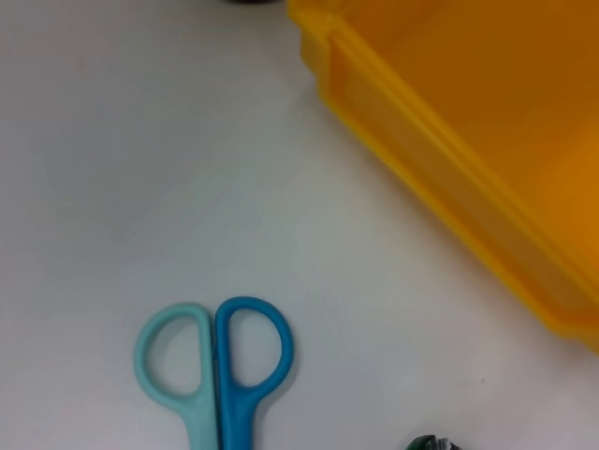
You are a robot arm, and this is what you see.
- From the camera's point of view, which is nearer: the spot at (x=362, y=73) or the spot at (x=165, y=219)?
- the spot at (x=362, y=73)
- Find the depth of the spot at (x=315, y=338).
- 7.9 inches
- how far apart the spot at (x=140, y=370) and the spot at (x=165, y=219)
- 2.1 inches
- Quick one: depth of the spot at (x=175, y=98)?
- 8.5 inches
